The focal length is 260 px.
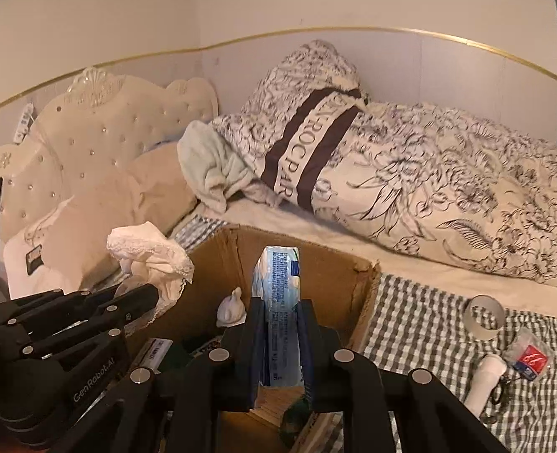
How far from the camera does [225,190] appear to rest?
72.4cm

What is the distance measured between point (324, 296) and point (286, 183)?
29.5cm

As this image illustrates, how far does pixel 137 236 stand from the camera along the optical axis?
0.17m

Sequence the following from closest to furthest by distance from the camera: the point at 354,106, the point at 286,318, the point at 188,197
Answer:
the point at 286,318 → the point at 354,106 → the point at 188,197

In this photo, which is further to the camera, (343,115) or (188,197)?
(188,197)

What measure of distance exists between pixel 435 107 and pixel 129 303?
0.84m

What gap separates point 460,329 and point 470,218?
21.6 centimetres

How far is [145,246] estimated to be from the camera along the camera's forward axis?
0.556 feet

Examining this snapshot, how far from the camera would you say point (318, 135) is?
1.714 feet

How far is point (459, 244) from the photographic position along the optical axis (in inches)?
16.40

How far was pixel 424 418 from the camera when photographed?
44 mm

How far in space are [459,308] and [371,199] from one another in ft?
0.89

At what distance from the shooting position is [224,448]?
216 mm

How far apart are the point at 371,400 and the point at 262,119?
70.8cm

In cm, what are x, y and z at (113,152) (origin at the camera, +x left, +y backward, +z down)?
(82.0, -105.7, -38.0)

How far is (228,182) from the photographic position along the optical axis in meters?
0.70

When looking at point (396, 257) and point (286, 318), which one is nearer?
point (286, 318)

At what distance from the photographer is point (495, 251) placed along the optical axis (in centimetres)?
38.1

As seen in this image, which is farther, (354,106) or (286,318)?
(354,106)

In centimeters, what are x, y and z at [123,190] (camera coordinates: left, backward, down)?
(41.2, -59.6, -10.1)

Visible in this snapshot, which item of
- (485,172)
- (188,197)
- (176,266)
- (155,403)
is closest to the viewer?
(155,403)

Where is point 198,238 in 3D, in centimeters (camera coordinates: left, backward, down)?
(19.0, -59.4, 2.8)

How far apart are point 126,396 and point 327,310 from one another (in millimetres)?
321
